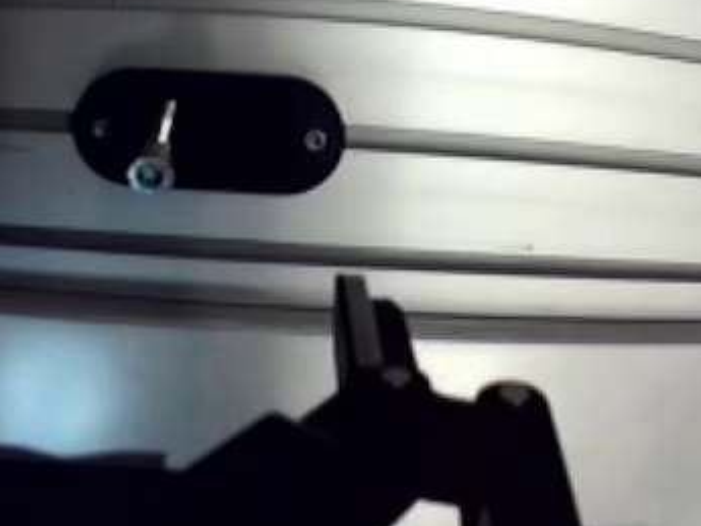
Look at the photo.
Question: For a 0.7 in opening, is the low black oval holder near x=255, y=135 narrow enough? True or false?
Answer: false

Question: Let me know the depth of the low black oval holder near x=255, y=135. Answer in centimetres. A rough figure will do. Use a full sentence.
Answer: The camera sees the low black oval holder near x=255, y=135 at a depth of 29 cm.

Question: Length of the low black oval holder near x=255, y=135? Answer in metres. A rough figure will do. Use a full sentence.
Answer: A ruler laid along the low black oval holder near x=255, y=135 would read about 0.10 m.

